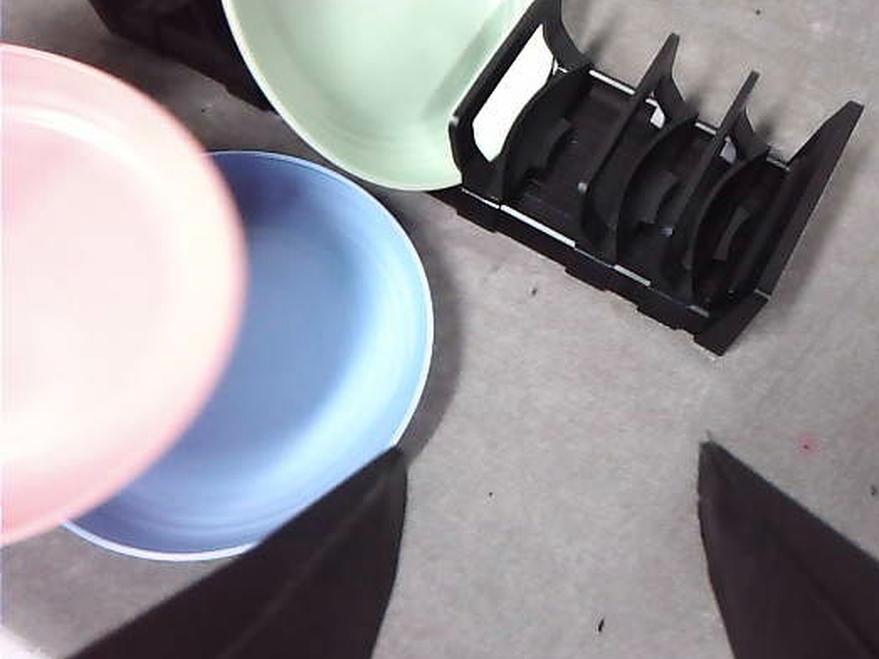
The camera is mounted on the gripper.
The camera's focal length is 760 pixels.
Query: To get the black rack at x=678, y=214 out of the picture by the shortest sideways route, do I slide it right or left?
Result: Right
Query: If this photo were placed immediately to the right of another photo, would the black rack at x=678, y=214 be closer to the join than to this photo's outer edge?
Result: No
